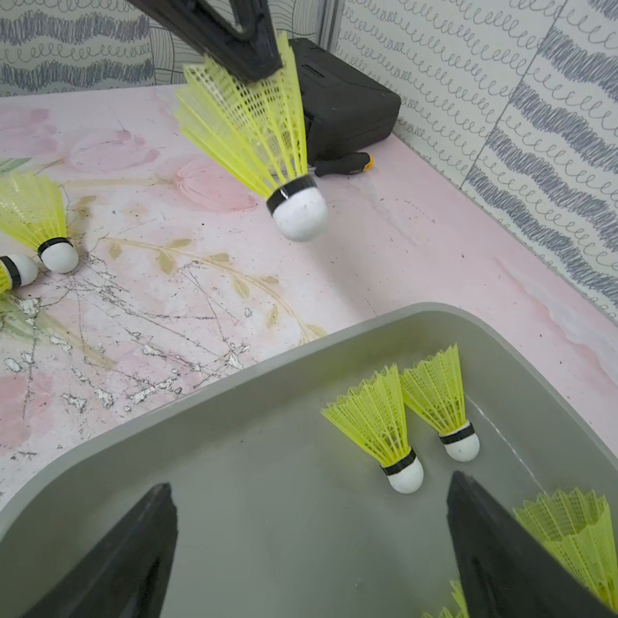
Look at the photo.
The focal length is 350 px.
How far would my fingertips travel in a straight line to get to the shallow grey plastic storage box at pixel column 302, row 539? 16.1 cm
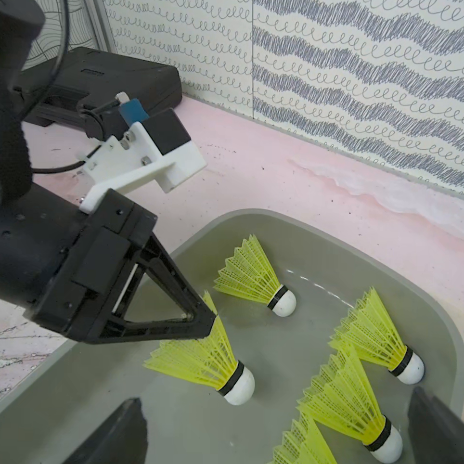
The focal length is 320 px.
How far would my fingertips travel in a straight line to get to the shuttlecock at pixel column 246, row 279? 22.1 cm
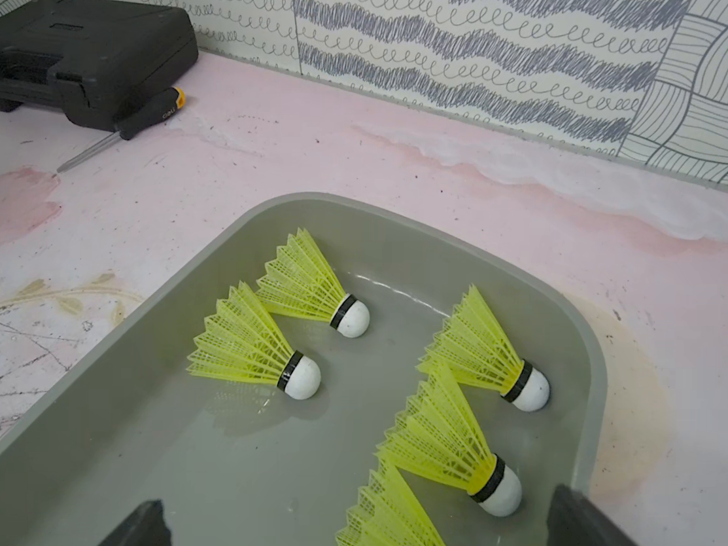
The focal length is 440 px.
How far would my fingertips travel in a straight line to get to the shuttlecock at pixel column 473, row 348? 18.7 cm
